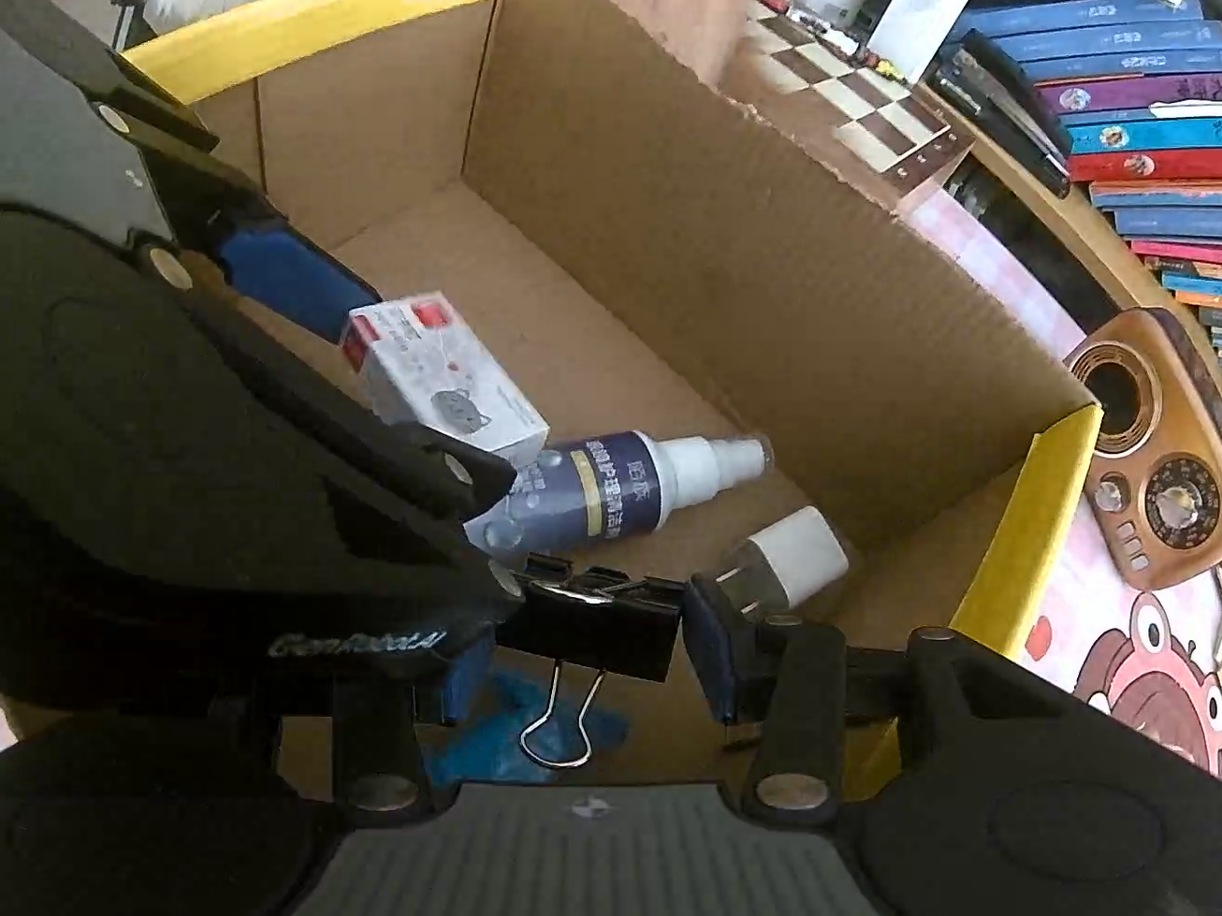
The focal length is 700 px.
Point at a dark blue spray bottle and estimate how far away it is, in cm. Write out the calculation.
Location: (613, 490)
Endpoints: (602, 436), (630, 536)
Span in the image = √((630 − 602)² + (536 − 436)²) = 104 px
Actual span ≈ 3.1 cm
Depth = focal length × actual span / span in the image = 700 × 3.1 / 104 = 20.9 cm
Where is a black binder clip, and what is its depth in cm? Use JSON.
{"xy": [598, 620], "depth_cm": 12.9}
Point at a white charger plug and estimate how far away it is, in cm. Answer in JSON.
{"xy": [791, 549], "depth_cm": 21.2}
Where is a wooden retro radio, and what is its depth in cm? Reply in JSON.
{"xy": [1163, 447], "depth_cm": 25.3}
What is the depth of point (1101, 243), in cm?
38.2
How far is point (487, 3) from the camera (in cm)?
20.9
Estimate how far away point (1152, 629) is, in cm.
27.5
